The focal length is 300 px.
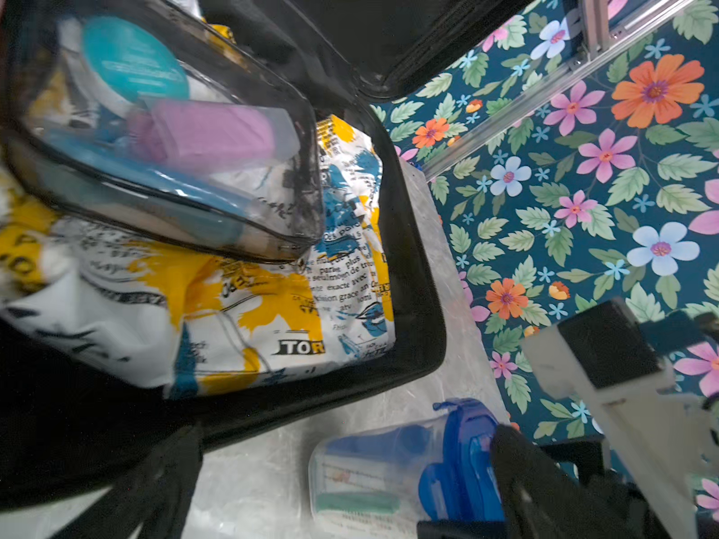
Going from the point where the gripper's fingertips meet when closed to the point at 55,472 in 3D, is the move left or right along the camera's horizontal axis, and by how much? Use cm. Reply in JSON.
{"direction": "left", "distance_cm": 9.9}

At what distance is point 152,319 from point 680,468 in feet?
0.77

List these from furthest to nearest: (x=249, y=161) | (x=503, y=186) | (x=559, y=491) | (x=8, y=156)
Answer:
(x=503, y=186), (x=249, y=161), (x=8, y=156), (x=559, y=491)

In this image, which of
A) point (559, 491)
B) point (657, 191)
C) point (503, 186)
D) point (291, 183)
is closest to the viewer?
point (559, 491)

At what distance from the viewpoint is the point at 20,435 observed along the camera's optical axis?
108mm

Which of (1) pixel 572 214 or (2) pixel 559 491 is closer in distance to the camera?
(2) pixel 559 491

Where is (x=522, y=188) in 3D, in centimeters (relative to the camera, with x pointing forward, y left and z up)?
(71.0, -37.6, 17.4)

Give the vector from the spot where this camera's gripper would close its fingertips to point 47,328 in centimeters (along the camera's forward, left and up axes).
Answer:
(1.5, 11.3, 3.1)

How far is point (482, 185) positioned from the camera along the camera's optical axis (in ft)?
2.52

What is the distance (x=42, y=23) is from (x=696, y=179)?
83.4 cm

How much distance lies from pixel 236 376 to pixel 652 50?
86.5cm

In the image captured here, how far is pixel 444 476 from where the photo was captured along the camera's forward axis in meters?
0.18

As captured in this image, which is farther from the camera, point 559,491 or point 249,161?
point 249,161

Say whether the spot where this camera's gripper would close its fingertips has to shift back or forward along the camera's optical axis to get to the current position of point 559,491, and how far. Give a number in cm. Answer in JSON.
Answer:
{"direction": "back", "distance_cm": 2.7}

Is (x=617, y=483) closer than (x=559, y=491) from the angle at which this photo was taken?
No

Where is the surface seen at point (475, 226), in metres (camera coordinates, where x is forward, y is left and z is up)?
(0.773, -0.292, 0.102)

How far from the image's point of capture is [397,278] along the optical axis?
1.164ft

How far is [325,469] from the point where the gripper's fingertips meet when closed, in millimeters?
187

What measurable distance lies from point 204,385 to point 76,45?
0.20 m

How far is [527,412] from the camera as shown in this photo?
673 mm

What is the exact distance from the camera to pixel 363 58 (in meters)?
0.37

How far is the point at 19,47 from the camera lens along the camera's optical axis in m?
0.13

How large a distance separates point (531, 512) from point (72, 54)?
0.28 m

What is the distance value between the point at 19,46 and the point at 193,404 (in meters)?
0.18

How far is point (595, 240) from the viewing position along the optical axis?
618 mm

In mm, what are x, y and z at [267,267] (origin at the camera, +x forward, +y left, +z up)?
(237, 74, 2)

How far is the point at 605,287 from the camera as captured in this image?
60.3 centimetres
